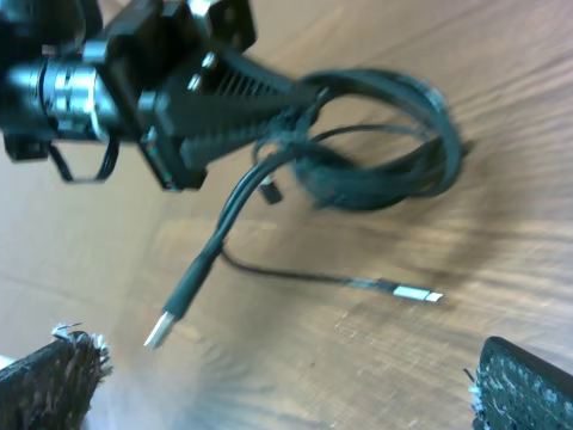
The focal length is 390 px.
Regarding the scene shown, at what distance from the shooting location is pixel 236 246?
0.53 meters

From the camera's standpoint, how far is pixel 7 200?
773 millimetres

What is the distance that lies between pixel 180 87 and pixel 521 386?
184 millimetres

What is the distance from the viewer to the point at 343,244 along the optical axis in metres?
0.35

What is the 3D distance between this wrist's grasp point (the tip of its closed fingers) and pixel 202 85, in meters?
0.15

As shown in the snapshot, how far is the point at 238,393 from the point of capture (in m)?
0.39

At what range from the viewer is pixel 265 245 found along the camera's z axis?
0.47 m

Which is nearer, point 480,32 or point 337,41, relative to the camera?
point 480,32

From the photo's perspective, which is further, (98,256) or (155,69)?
(98,256)

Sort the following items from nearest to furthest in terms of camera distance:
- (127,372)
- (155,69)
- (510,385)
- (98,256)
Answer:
(510,385), (155,69), (127,372), (98,256)

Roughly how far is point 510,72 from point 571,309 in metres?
0.18

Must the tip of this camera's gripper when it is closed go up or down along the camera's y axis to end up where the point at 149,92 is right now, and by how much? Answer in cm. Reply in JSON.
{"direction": "up", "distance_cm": 9.7}

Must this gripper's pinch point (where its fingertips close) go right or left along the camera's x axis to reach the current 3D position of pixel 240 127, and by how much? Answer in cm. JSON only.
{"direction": "left", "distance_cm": 2.6}

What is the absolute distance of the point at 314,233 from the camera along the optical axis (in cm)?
39.6

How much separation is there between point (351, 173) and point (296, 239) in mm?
240

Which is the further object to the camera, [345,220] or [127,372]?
[127,372]

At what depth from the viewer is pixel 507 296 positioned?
0.22 m

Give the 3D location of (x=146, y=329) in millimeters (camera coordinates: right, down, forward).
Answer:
(-250, 204, 695)

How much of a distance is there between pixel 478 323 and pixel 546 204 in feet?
0.26

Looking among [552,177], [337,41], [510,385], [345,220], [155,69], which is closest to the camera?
[510,385]

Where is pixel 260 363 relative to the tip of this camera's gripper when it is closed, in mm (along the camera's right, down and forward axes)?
(-26, 110, 282)

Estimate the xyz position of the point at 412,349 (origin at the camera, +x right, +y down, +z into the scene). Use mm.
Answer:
(82, 88, 251)

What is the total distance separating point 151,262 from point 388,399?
0.70 metres

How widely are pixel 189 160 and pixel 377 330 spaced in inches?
6.98

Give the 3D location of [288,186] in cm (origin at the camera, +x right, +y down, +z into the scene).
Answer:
(0.2, -3.5, 48.5)

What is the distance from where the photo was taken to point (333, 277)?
1.126 ft

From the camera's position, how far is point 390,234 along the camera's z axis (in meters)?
0.31
